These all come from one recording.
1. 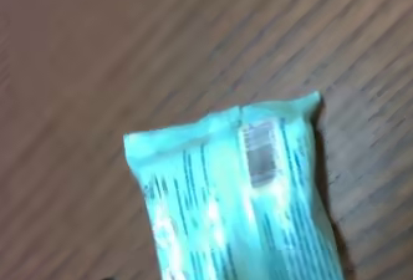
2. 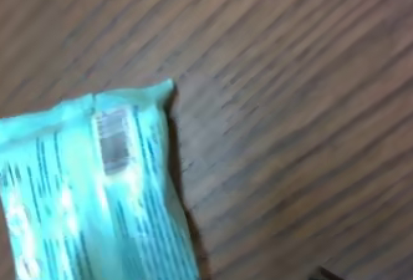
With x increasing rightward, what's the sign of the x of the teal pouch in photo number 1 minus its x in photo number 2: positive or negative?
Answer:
Positive.
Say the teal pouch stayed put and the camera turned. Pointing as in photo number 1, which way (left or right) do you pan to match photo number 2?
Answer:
Right.
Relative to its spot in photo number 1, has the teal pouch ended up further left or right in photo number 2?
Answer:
Left.
